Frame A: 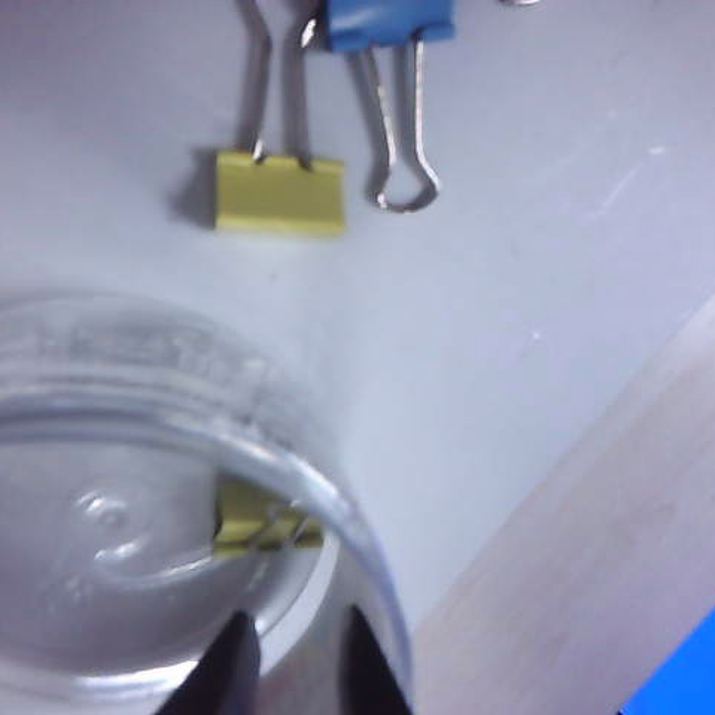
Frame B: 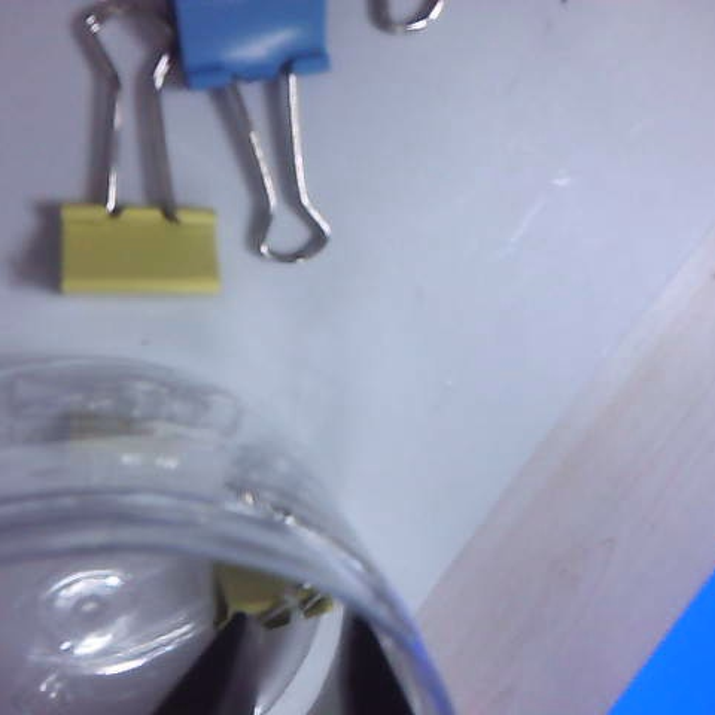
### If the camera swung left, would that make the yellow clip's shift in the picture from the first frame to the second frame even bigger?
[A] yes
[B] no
B

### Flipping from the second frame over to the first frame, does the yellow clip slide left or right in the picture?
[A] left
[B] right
B

